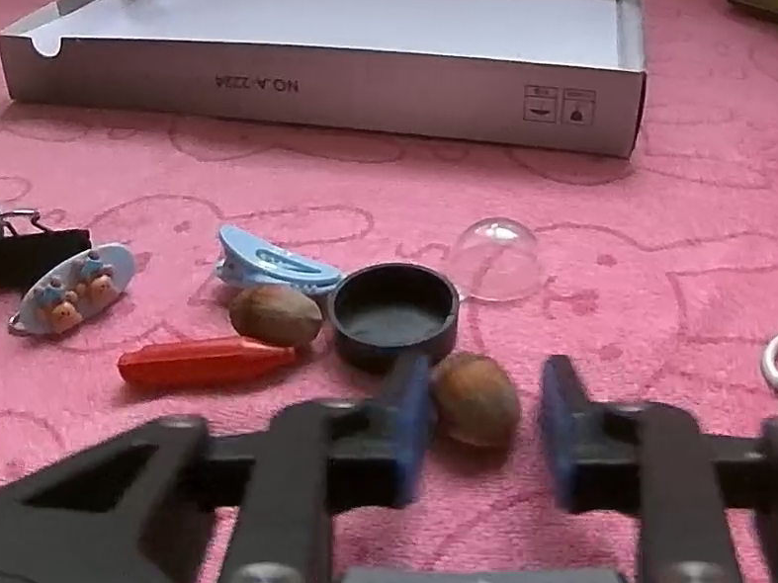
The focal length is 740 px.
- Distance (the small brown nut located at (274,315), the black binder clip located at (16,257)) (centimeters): 9.4
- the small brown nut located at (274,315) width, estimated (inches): 0.6
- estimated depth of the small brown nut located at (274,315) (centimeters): 17.8
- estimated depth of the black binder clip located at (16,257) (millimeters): 195
